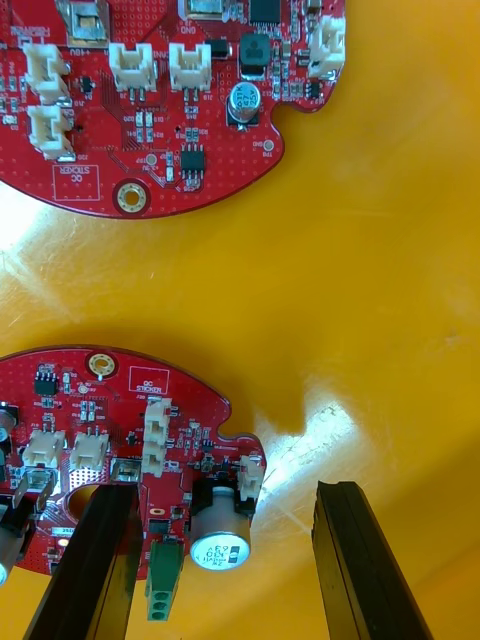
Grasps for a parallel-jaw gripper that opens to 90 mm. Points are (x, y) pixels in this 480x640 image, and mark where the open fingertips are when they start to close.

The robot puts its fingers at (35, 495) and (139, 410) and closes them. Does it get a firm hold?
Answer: No

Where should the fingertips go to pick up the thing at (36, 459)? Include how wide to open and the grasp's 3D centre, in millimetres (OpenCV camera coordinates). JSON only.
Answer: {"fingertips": [[69, 483], [70, 401]], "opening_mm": 28, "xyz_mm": [-41, 35, 100]}

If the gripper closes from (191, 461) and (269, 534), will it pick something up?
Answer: Yes

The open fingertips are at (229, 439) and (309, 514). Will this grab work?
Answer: No

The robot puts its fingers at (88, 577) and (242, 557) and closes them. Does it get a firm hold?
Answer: Yes

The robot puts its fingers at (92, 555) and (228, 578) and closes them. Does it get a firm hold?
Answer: Yes

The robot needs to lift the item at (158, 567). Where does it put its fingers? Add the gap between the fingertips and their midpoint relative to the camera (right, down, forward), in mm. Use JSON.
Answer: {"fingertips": [[112, 562], [213, 573]], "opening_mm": 32, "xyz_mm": [-21, 81, 122]}

